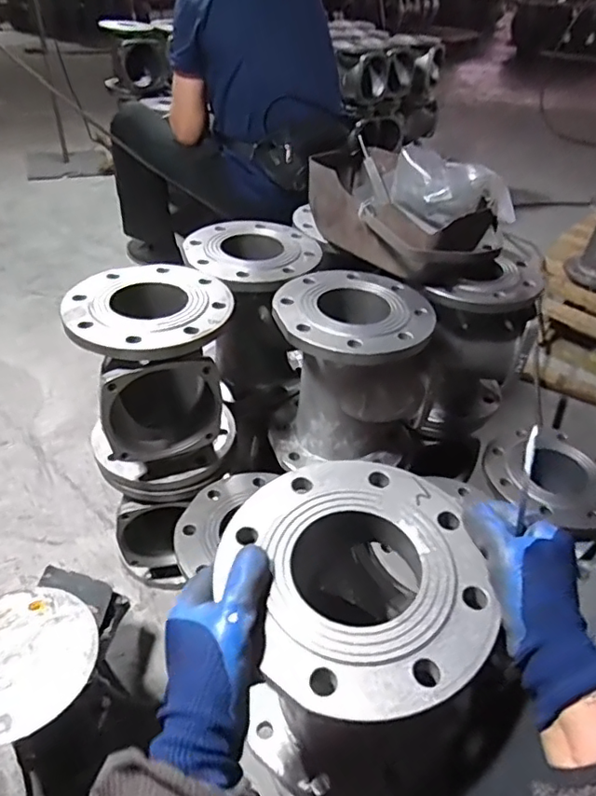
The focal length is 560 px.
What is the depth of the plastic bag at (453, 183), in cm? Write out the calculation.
Opposite edges: (392, 179), (515, 219)
True span ≈ 18.9 cm
Apparent span = √((515 - 392)² + (219 - 179)²) = 129 px
Depth = focal length × true span / apparent span = 560 × 18.9 / 129 = 82.0 cm
